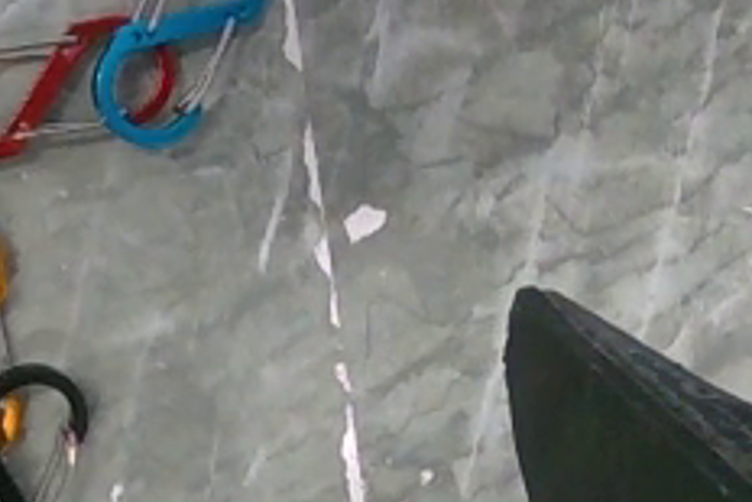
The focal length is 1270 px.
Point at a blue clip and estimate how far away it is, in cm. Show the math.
Position in the image: (153, 27)
Opposite edges: (144, 0), (228, 48)
Size in the image = √((228 - 144)² + (48 - 0)²) = 97 px
Actual size ≈ 1.9 cm
Distance from the camera = focal length · actual size / size in the image = 1270 · 1.9 / 97 = 24.9 cm
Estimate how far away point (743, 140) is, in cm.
26.9
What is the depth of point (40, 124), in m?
0.247
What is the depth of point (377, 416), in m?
0.259
